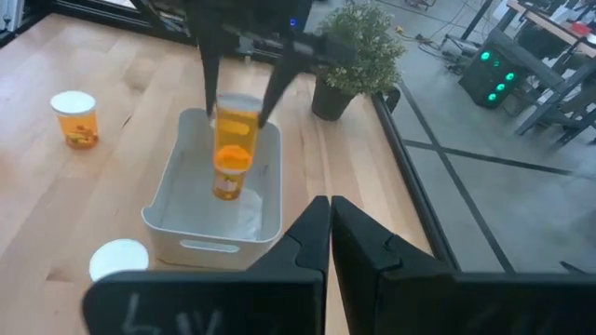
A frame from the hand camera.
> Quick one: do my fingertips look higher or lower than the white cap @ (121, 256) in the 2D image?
higher
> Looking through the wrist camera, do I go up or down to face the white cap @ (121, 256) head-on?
down
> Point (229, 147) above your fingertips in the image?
yes
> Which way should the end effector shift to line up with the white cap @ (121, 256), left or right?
left
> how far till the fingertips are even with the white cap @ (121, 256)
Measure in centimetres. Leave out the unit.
11.8
